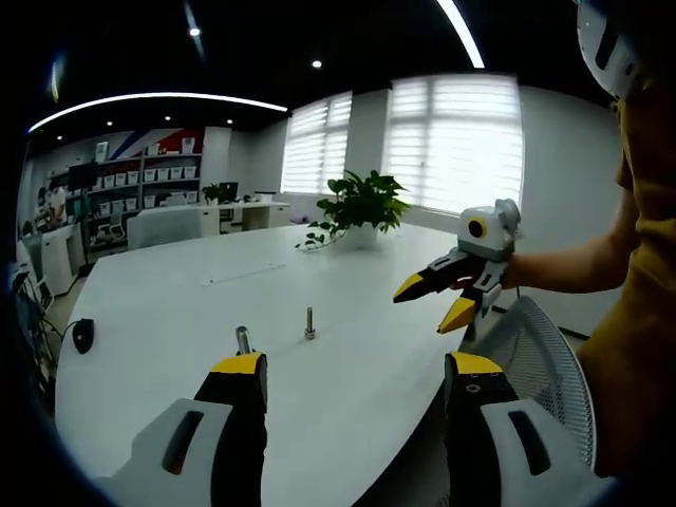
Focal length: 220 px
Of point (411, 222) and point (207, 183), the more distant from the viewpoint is point (207, 183).
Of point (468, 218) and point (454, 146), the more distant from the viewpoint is point (454, 146).
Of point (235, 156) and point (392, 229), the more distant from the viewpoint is point (235, 156).
